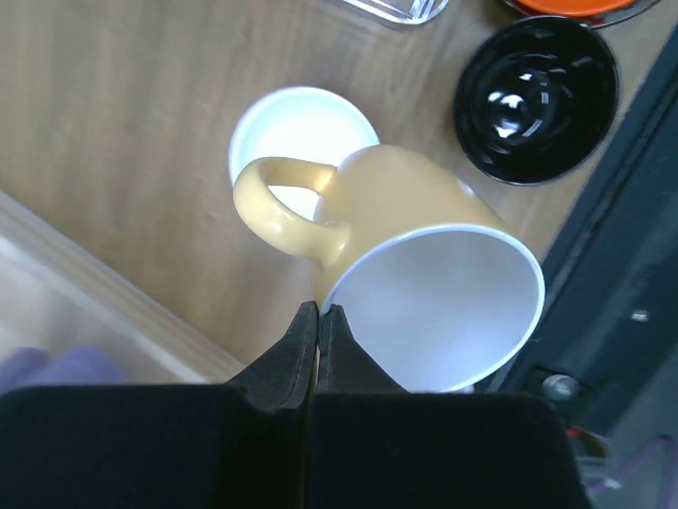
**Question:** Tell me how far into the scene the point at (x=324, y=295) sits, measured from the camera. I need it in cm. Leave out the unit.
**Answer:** 12.9

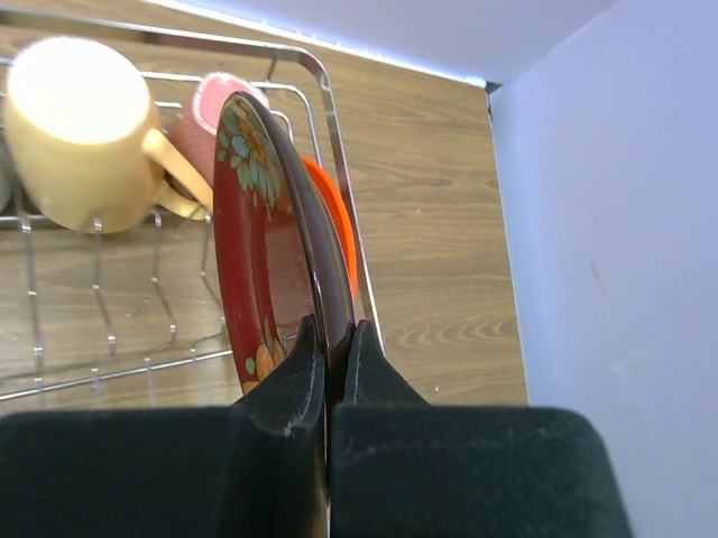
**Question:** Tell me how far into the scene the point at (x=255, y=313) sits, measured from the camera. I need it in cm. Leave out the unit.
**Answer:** 22.0

